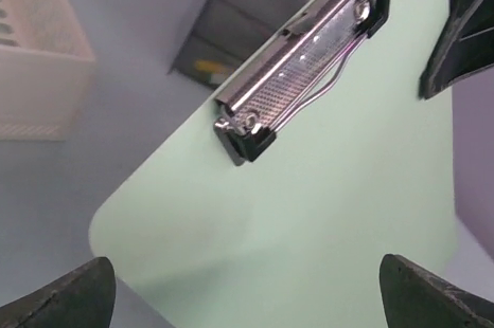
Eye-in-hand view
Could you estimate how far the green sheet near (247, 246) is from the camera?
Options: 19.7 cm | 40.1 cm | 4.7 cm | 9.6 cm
19.7 cm
